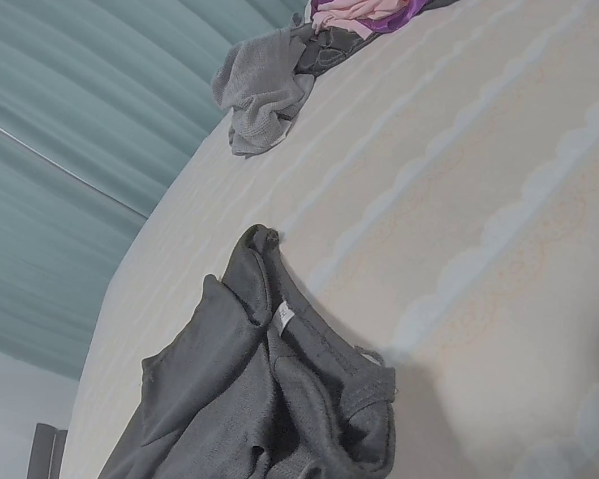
What's the depth of pixel (97, 337) in this frame in cm? A rough figure will do.

89

What is the distance between the camera and pixel (303, 336) in cm? A rough figure will do.

14

From the camera, how far is pixel (168, 319) in cm? A rough figure will do.

35

Which has the larger distance to the camera, pixel (266, 464) or pixel (339, 300)?

pixel (339, 300)

